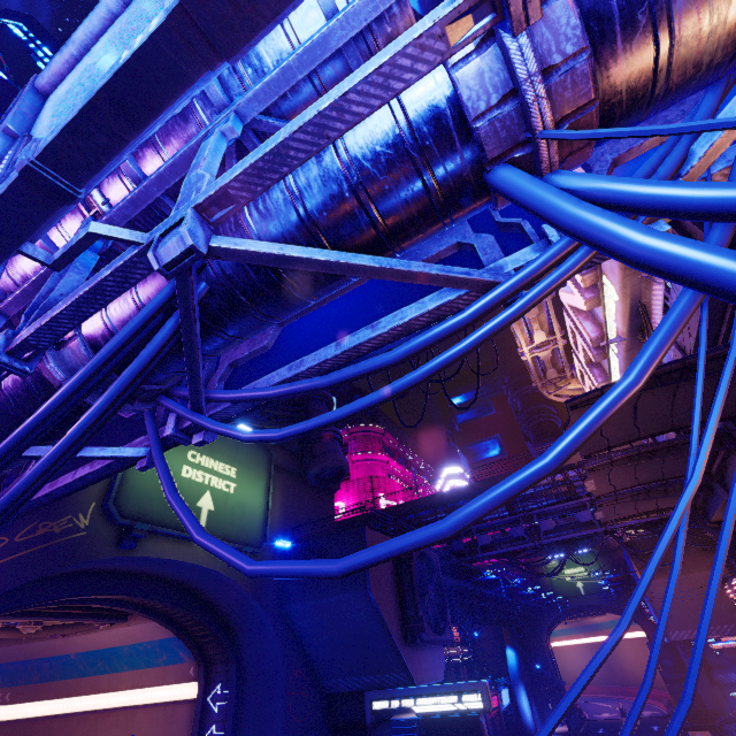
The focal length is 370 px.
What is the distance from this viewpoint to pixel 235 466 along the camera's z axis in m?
18.0

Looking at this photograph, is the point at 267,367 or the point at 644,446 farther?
the point at 644,446

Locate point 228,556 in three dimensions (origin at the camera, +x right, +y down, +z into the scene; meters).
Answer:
(-1.20, 1.62, 3.16)

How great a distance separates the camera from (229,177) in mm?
2521

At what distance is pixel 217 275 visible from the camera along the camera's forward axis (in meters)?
3.35

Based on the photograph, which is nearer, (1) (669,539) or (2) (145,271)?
(1) (669,539)

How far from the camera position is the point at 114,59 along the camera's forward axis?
2.88 meters

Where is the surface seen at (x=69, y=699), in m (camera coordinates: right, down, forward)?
(-17.19, 19.12, 21.20)

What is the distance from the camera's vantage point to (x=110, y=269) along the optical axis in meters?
2.97

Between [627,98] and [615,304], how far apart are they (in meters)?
12.5

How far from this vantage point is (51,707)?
21250mm

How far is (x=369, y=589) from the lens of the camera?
16.1 meters

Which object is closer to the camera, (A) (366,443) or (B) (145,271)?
(B) (145,271)

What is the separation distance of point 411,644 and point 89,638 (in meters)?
17.5

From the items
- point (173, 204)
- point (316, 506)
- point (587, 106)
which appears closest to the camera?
point (587, 106)

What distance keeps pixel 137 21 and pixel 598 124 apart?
3711mm

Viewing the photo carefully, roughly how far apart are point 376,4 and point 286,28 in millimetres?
1117

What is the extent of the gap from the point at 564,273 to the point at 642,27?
1.47 m

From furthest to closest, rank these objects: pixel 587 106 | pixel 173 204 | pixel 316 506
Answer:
pixel 316 506, pixel 173 204, pixel 587 106

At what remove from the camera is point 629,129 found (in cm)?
202

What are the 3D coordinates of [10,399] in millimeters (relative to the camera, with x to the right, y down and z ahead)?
(-4401, 390, 4535)

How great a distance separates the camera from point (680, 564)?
183cm

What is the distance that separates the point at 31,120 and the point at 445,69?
14.1 feet
